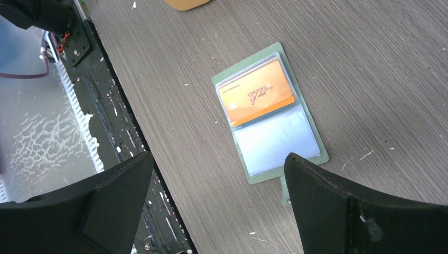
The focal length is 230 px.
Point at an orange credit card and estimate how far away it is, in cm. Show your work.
Location: (255, 94)
Edge pixels: (224, 106), (287, 80)
Size in the image = sqrt((287 - 224)^2 + (106 - 80)^2) = 68 px
Physical size ≈ 8.5 cm
Distance from the camera = focal length * physical size / size in the image = 230 * 8.5 / 68 = 28.8 cm
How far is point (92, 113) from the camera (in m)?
0.441
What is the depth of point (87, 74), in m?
0.452
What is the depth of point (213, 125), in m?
0.332
